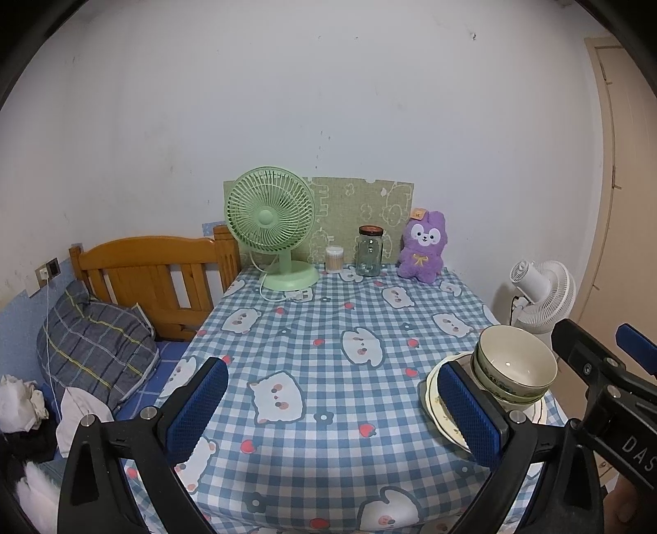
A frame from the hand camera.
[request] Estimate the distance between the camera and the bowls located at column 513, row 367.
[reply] 27.5 centimetres
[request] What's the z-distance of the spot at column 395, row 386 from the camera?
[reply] 38.3 centimetres
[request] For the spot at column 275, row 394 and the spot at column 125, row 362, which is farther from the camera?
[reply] the spot at column 125, row 362
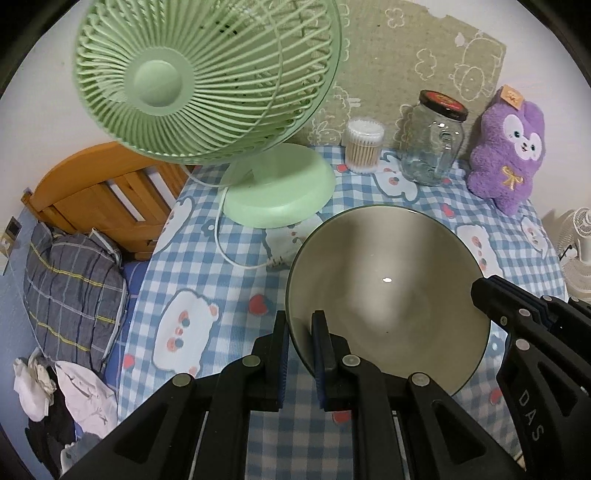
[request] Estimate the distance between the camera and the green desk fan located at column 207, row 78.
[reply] 8.9 centimetres
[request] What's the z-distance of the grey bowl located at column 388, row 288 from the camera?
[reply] 15.9 centimetres
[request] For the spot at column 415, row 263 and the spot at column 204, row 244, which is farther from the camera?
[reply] the spot at column 204, row 244
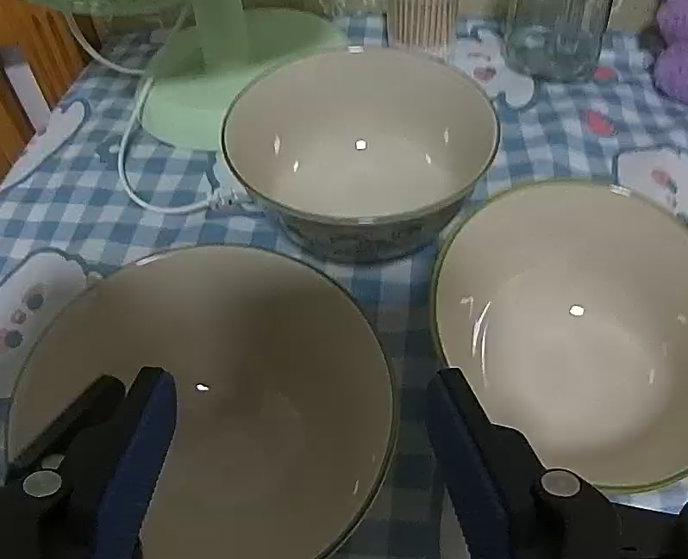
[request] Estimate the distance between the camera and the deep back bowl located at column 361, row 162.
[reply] 27.1 centimetres
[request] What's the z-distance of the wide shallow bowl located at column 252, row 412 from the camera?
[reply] 19.3 centimetres
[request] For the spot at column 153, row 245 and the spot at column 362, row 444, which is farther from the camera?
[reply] the spot at column 153, row 245
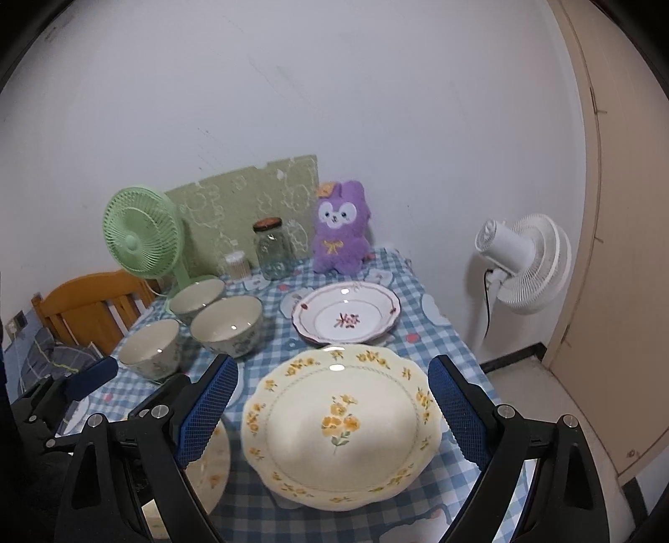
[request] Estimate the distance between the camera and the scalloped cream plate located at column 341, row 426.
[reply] 25.7 centimetres
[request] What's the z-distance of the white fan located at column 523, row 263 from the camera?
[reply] 52.9 centimetres
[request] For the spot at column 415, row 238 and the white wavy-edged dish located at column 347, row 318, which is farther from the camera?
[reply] the spot at column 415, row 238
